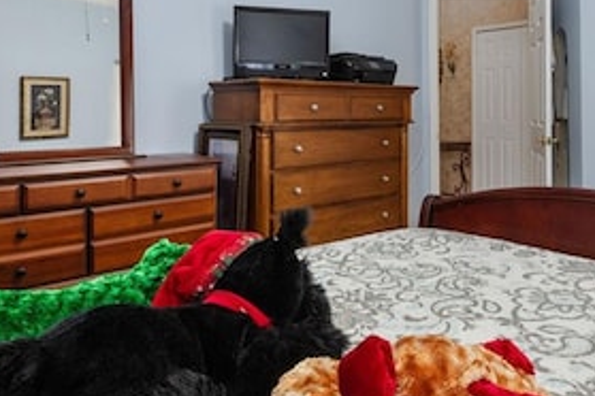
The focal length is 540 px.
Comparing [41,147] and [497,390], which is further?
[41,147]

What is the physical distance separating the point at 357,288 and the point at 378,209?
193cm

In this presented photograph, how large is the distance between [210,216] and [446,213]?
126 cm

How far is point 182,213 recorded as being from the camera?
8.92 feet

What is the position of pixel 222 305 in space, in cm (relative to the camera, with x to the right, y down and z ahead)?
(-11, 18, 103)

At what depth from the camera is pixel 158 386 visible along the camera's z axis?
0.78 metres

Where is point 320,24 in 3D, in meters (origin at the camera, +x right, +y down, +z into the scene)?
(0.16, -1.07, 3.23)

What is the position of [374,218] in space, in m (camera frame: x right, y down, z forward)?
(0.49, 0.11, 3.27)

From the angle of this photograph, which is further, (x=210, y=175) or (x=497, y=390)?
(x=210, y=175)

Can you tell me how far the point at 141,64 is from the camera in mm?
2980

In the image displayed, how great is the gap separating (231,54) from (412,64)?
5.01ft

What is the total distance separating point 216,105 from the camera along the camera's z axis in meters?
3.14

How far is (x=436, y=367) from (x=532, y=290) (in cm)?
66

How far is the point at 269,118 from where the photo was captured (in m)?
2.81

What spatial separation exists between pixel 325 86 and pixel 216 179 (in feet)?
2.47

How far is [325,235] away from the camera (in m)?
3.08

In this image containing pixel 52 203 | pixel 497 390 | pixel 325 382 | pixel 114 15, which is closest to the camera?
pixel 497 390

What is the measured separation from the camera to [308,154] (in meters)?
2.96

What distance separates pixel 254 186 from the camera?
289 cm

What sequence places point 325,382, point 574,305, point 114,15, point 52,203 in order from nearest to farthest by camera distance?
point 325,382
point 574,305
point 52,203
point 114,15

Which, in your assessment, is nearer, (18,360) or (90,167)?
(18,360)

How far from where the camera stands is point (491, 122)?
4568 millimetres

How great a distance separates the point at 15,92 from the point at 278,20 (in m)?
1.34
